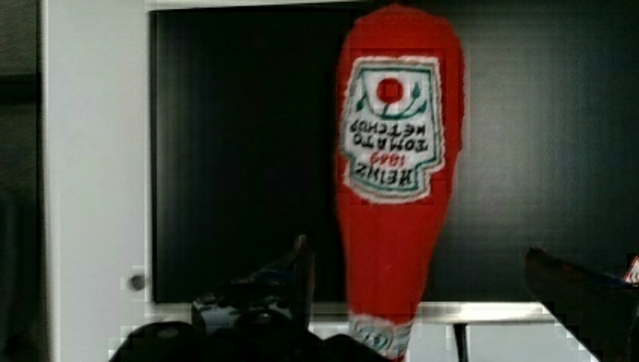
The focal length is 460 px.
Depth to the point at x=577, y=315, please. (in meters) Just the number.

0.138

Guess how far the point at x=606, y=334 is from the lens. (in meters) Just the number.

0.124

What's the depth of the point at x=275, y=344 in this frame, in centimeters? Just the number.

9.3

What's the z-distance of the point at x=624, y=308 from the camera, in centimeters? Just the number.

11.7

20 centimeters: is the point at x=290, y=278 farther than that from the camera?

Nope

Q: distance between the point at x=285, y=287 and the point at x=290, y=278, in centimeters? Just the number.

0.6

